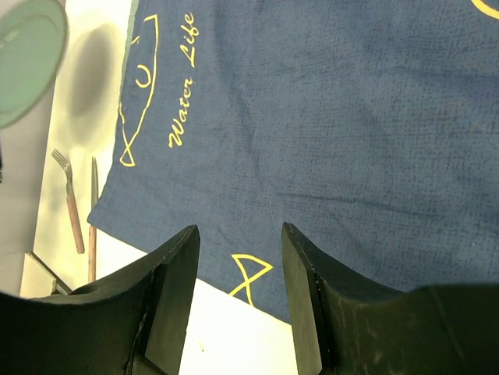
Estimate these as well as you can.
The cloth at <338, 119> sits on which side of the fingers, left or right?

right

For this image, determine the depth of the cloth at <338, 119>. Answer in millimeters.

247

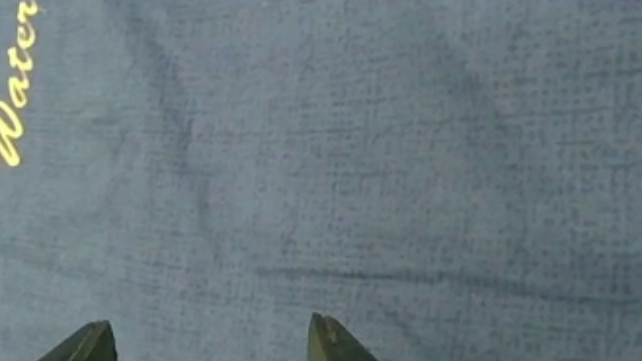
The cloth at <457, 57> sits on which side of the fingers, left or right?

right

For this image, determine the depth of the cloth. Answer in millimeters.

243

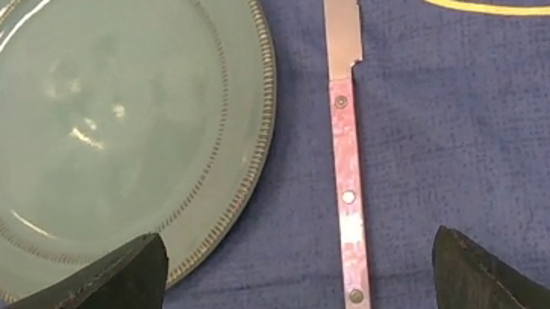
The knife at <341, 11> sits on which side of the fingers, left or right?

right

For this image, determine the depth of the knife. Answer in millimeters.

295

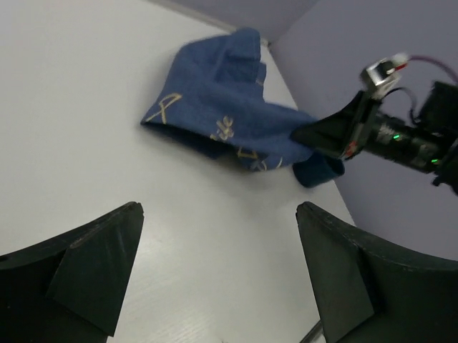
The cloth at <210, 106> sits on which side of the fingers, left or right?

left

For this image, determine the depth of the cloth. Answer in millimeters.

441

